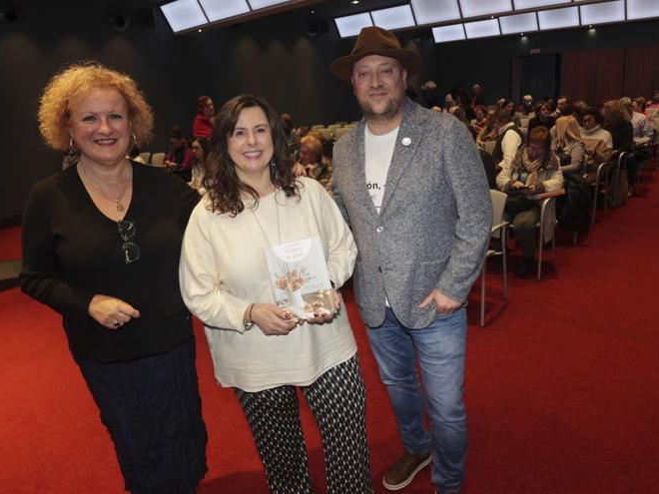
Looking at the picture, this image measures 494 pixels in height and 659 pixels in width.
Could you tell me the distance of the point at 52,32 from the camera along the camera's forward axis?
9893 mm

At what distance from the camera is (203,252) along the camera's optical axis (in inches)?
64.4

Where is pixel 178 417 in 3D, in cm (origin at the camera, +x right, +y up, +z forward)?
(-54, -62, 189)

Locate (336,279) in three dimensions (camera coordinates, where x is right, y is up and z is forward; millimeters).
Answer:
(27, -111, 1731)

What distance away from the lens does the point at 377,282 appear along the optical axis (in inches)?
74.8

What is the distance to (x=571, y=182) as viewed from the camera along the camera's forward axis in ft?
17.6

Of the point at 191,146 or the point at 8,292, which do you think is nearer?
the point at 8,292

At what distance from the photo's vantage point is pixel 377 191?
6.12 feet

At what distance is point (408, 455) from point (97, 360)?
146 cm

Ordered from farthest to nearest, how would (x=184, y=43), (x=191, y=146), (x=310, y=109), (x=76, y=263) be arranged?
(x=310, y=109), (x=184, y=43), (x=191, y=146), (x=76, y=263)

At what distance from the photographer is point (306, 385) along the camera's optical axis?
1737mm

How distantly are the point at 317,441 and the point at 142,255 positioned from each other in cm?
162

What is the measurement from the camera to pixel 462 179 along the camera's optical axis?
173cm

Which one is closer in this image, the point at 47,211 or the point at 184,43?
the point at 47,211

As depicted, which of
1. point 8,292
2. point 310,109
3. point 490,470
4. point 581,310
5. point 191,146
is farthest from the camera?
point 310,109

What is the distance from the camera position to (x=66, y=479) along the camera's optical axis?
8.87 feet

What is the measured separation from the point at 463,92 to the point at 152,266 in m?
15.4

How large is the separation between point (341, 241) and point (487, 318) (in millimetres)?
2590

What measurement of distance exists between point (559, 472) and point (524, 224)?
106 inches

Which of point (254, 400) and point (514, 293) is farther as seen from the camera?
point (514, 293)

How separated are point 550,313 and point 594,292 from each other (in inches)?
25.5

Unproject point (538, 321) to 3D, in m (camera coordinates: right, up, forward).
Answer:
(1.62, -0.58, 3.89)

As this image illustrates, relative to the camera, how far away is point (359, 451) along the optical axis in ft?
6.17
